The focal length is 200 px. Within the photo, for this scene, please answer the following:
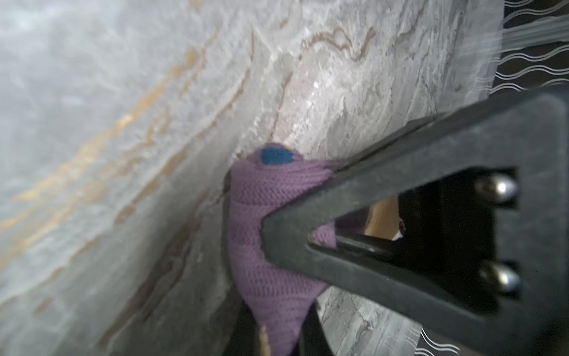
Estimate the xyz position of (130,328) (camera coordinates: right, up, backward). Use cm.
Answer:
(-5.1, -5.2, -7.0)

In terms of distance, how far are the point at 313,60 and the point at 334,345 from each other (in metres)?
0.21

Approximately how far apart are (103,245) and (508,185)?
113 mm

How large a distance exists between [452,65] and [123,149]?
0.37 meters

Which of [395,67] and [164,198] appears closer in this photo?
[164,198]

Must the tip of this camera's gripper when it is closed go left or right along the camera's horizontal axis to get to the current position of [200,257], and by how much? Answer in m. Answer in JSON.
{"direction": "left", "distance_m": 0.030}

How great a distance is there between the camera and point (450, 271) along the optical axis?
0.06 metres

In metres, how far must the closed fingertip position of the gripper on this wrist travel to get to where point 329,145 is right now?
0.08

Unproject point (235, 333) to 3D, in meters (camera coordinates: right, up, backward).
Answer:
(-0.012, -0.046, -0.061)

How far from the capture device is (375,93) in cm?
15.0

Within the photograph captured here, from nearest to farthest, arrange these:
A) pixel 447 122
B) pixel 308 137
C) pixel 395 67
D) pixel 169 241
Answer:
pixel 447 122, pixel 169 241, pixel 308 137, pixel 395 67

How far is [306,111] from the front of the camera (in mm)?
107

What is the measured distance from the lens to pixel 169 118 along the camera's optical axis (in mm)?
67

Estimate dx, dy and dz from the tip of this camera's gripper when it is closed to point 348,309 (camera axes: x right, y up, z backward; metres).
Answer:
(0.068, -0.067, -0.088)

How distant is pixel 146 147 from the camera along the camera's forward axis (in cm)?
6.5

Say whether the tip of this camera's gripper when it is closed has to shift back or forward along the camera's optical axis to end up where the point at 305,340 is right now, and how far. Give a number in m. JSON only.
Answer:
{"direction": "back", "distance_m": 0.035}

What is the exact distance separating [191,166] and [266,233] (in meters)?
0.04

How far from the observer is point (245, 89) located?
0.272 feet

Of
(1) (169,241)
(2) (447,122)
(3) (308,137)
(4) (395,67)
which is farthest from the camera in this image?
(4) (395,67)

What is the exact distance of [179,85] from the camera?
6.8 cm

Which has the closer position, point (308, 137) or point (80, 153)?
point (80, 153)

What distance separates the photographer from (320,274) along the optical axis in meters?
0.07

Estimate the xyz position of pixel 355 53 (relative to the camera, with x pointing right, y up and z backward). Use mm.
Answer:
(51, 71, -126)

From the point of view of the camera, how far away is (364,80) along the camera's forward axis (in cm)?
13.8

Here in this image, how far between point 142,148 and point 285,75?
6.7cm

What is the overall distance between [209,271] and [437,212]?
3.80 inches
